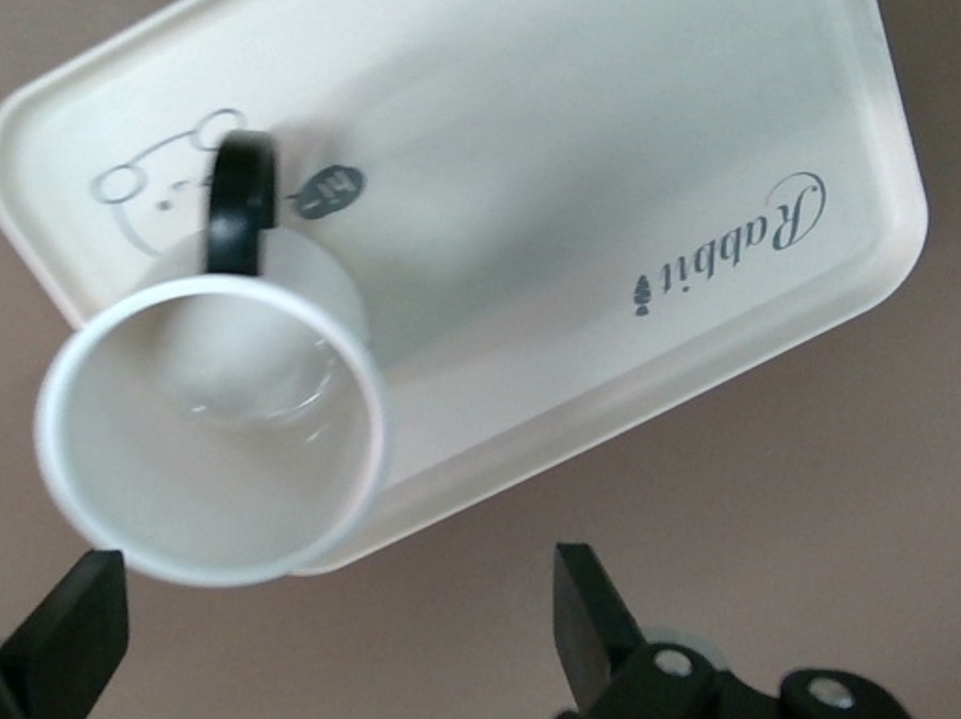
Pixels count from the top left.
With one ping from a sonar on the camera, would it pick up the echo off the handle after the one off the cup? No
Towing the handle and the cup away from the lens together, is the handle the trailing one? Yes
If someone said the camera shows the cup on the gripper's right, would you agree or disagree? Disagree
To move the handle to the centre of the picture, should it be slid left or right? Right
